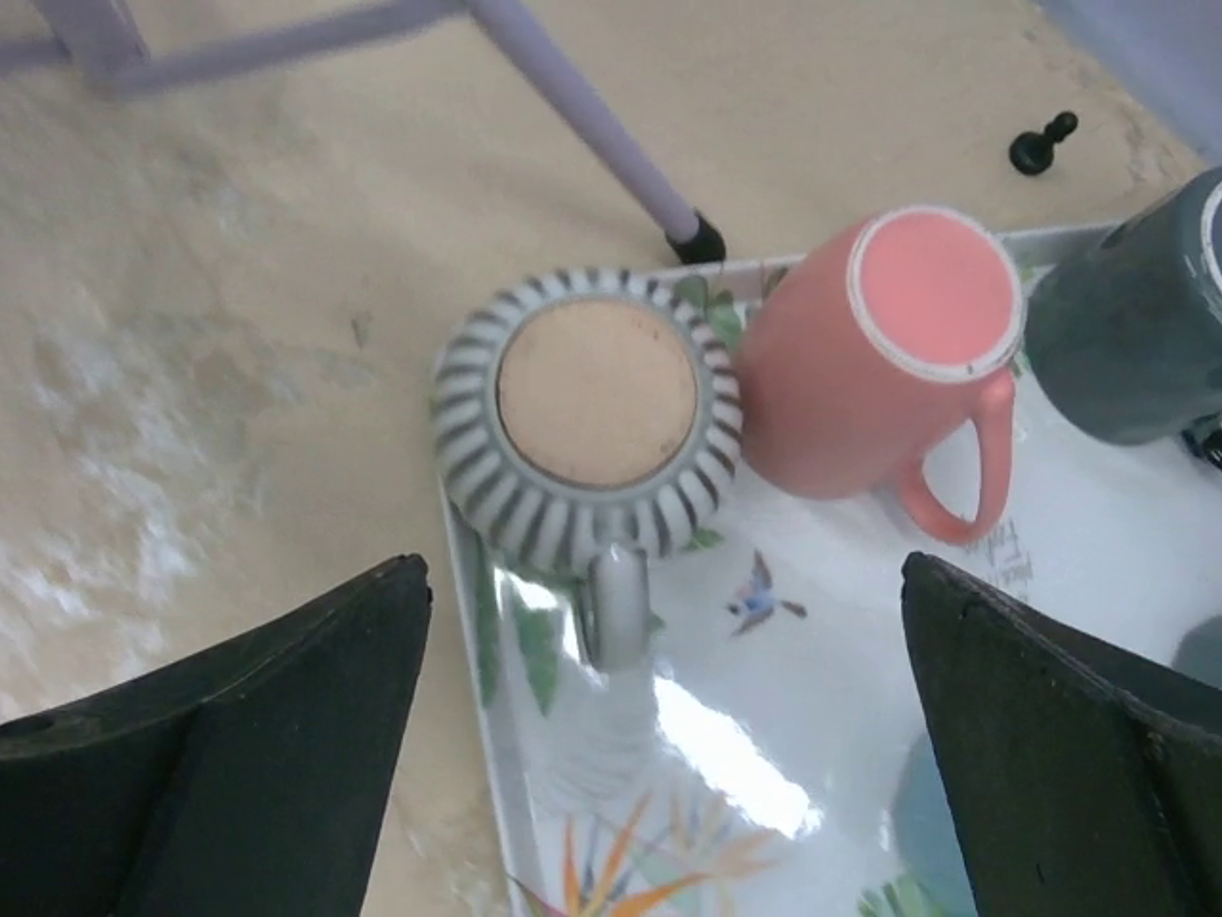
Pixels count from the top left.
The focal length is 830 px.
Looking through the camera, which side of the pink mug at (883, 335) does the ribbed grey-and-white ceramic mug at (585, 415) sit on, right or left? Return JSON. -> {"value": "left"}
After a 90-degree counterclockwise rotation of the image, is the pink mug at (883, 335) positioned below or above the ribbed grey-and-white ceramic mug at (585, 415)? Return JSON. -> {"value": "above"}
